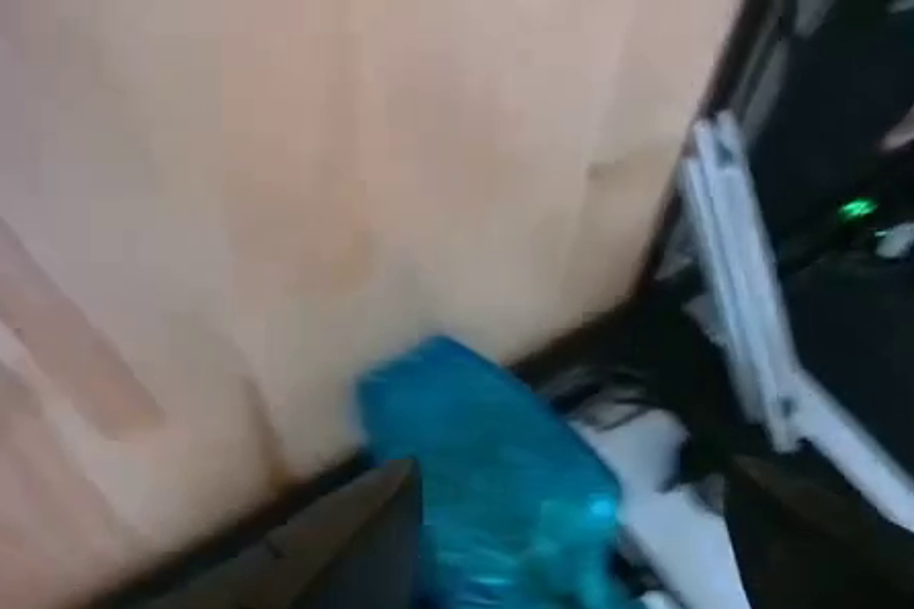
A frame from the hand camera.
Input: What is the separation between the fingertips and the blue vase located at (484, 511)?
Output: 0.116 meters.
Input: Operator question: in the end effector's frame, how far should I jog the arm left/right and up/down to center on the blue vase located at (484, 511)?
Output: Left by 0.022 meters and down by 0.063 meters.
